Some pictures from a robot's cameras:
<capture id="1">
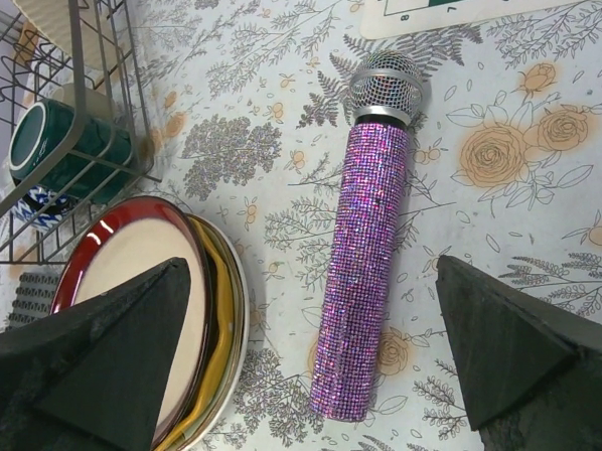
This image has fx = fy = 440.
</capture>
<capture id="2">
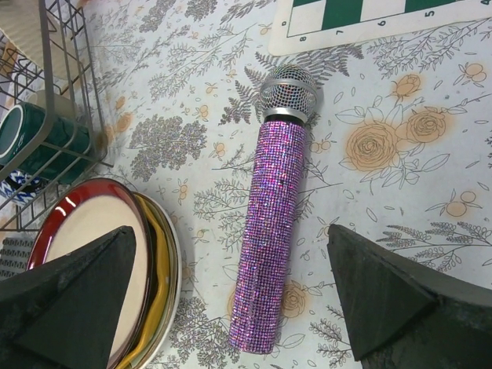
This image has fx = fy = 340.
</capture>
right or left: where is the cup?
left
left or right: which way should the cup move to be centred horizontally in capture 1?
right
